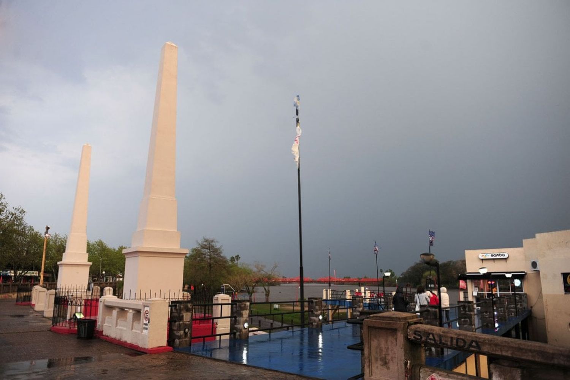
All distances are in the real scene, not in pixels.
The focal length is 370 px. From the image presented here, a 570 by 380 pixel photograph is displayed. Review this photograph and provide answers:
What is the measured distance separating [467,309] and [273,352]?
9.95m

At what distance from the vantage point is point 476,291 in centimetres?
3434

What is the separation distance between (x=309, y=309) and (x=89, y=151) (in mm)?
18104

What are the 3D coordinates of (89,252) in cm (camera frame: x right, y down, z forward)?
(-4119, 1325, 7856)

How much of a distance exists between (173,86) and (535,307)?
109ft

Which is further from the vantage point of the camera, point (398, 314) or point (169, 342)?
point (169, 342)

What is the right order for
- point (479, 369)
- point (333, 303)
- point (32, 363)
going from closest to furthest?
point (32, 363)
point (479, 369)
point (333, 303)

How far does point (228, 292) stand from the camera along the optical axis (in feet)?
198

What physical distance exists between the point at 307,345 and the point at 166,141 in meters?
9.32

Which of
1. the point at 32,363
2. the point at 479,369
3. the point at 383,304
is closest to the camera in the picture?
the point at 32,363

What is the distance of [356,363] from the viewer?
990 cm

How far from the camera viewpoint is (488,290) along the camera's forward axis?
33.8 metres

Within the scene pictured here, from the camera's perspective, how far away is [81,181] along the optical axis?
24891 millimetres

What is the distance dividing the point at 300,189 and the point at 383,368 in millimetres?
16030

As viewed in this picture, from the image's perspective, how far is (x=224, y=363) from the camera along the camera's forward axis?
949 cm

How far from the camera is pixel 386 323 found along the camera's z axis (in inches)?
212

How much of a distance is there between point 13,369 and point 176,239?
21.1ft

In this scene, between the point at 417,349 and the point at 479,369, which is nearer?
the point at 417,349

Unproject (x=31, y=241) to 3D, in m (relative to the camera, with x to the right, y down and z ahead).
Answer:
(-43.23, 8.85, 63.66)

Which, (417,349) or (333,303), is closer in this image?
(417,349)

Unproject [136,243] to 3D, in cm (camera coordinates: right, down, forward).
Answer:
(-557, 199, 1400)

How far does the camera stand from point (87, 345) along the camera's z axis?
39.6 ft

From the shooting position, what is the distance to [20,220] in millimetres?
51781
